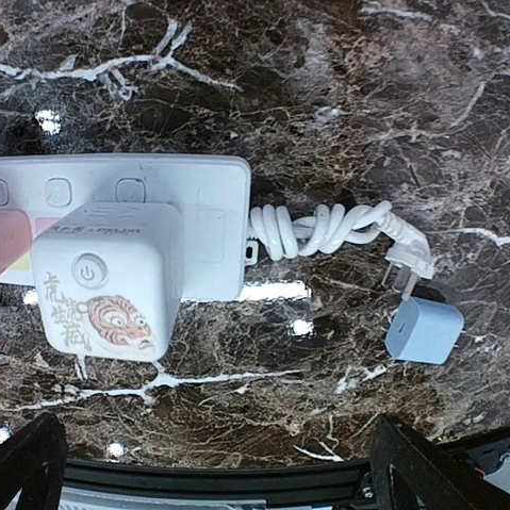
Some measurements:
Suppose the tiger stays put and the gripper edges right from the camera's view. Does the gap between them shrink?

No.

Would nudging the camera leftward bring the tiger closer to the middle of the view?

Yes.

